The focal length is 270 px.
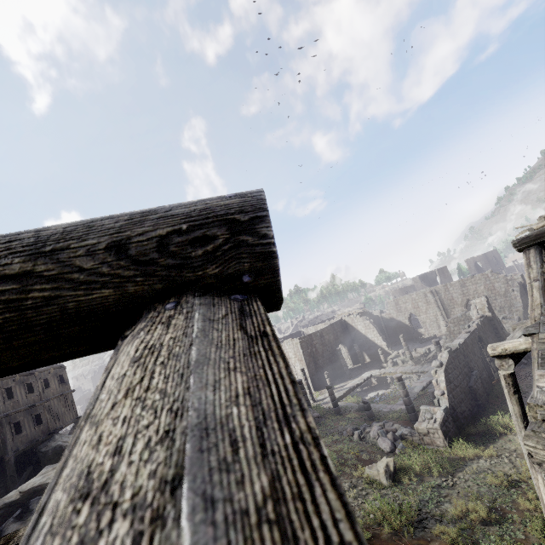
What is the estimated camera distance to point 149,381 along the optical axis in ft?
1.51

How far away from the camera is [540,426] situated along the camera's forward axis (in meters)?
4.85

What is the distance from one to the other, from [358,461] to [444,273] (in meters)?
65.1

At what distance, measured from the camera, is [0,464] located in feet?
69.2

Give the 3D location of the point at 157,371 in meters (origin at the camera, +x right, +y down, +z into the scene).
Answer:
(-0.20, 0.17, 0.48)

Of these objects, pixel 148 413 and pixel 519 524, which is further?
pixel 519 524

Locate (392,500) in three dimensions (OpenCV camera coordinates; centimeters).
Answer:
(441, 841, 1005)

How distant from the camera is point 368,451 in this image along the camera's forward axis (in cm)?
1455

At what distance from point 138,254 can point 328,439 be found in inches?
763

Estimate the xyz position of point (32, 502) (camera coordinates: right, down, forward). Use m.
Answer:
(-11.49, 11.04, 13.06)

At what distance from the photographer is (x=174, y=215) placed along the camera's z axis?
81 cm

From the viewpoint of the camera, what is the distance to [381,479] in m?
11.5

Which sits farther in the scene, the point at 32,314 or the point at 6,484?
the point at 6,484

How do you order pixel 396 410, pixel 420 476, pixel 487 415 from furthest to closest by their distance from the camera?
pixel 396 410 > pixel 487 415 > pixel 420 476

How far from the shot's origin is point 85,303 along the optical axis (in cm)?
71

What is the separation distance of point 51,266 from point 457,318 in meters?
36.4

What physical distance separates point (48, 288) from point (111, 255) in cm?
17

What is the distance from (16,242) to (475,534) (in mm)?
12558

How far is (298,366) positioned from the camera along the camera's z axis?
1436 inches

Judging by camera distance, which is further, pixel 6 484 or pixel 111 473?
pixel 6 484

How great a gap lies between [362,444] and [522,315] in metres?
26.4

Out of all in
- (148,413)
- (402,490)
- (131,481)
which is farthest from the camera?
(402,490)

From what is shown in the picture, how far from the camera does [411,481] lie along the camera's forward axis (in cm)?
1120
